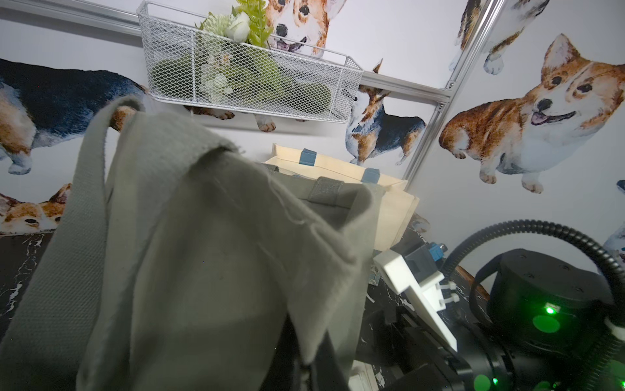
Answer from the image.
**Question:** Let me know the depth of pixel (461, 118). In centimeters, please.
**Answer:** 70.7

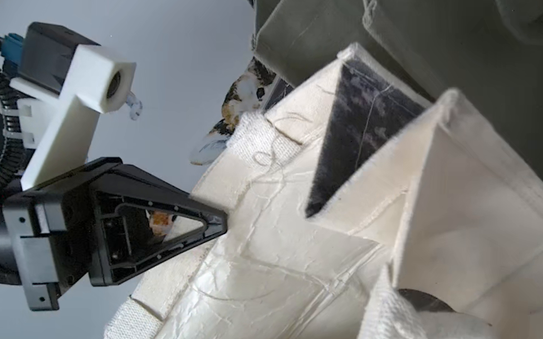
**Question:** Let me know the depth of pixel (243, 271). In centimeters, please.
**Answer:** 28.9

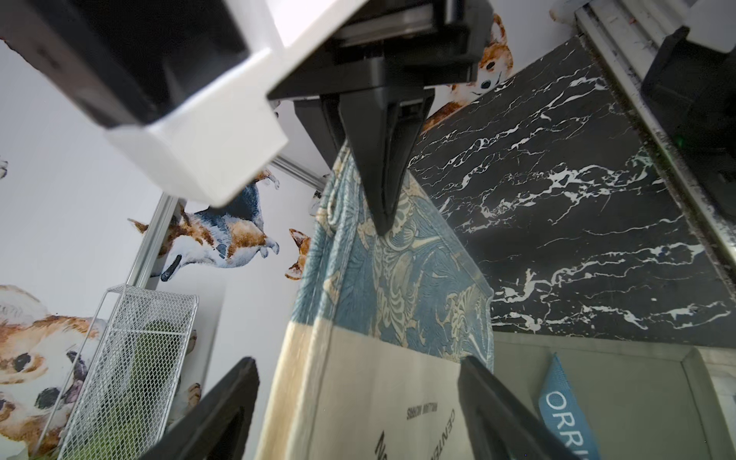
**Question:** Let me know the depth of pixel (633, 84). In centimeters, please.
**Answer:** 37.4

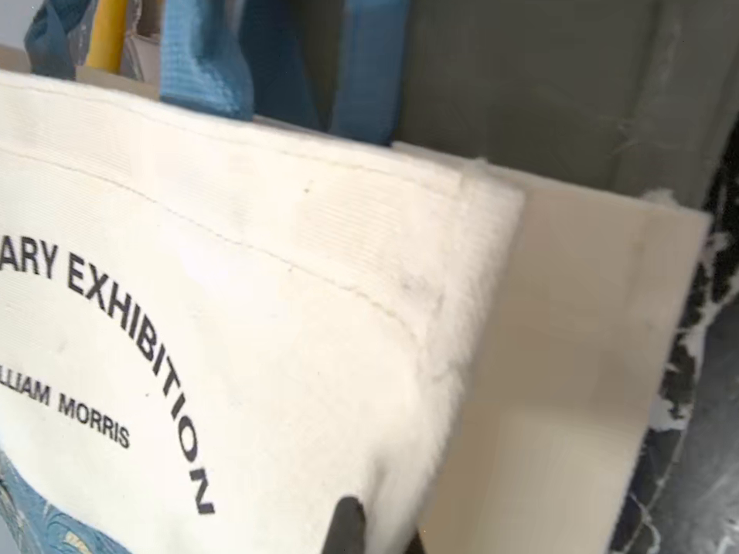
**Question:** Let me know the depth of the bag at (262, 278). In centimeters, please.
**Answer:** 11.8

